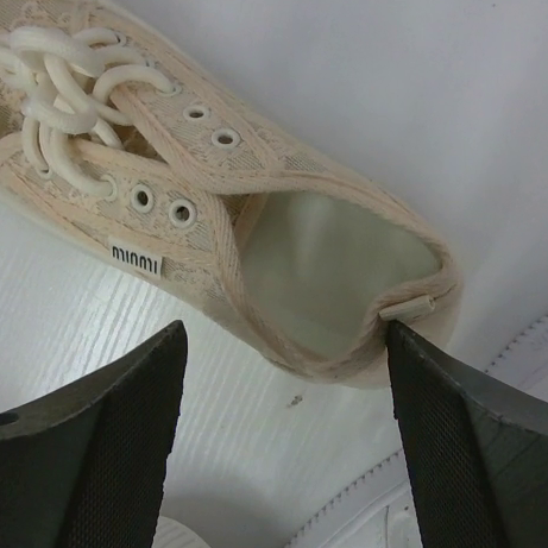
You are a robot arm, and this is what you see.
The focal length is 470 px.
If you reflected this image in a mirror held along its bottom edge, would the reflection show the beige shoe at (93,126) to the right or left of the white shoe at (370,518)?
Left.
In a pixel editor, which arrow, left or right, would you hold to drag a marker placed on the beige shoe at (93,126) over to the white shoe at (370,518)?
Right.
